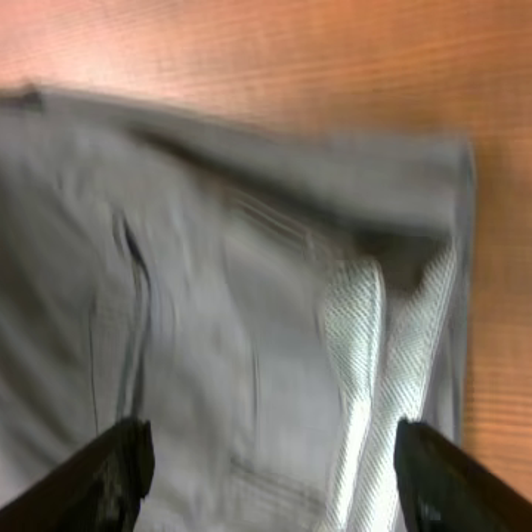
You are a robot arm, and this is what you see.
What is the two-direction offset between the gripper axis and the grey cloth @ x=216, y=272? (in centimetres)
left: 2.8 centimetres; down: 2.9 centimetres
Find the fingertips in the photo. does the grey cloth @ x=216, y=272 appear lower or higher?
higher
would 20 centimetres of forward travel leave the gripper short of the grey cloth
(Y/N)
N
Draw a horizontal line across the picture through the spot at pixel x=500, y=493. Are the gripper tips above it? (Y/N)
Y
